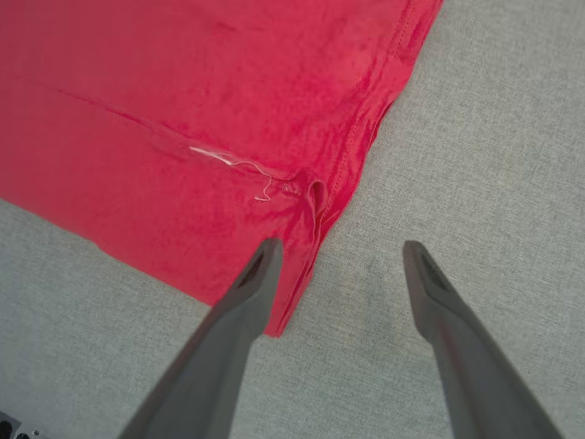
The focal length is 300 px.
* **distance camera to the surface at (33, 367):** 21.5 cm
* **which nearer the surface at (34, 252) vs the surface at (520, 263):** The surface at (520, 263)
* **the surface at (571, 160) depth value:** 16.6 cm
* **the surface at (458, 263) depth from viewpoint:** 16.9 cm
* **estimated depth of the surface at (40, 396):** 21.7 cm
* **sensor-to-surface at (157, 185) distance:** 19.4 cm
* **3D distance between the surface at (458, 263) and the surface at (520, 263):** 3.8 cm
